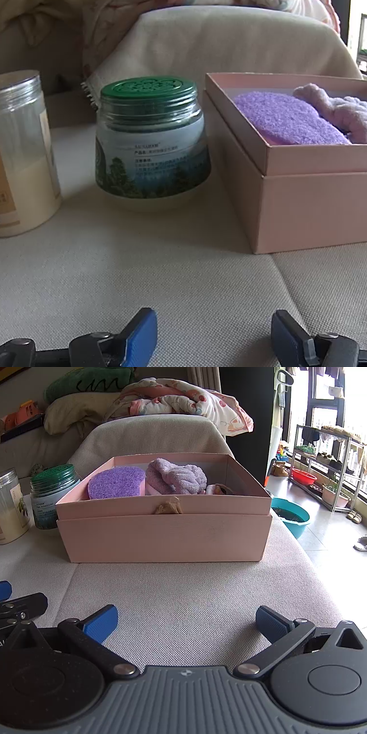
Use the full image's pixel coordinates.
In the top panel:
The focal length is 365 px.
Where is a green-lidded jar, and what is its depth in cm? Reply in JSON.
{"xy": [151, 145], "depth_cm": 21.8}
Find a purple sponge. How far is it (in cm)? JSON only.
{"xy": [284, 119], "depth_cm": 23.7}
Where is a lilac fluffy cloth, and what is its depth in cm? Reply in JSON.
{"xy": [345, 111], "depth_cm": 27.8}
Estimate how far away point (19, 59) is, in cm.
79.6
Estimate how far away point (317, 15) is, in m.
0.554
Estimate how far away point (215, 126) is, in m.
0.284
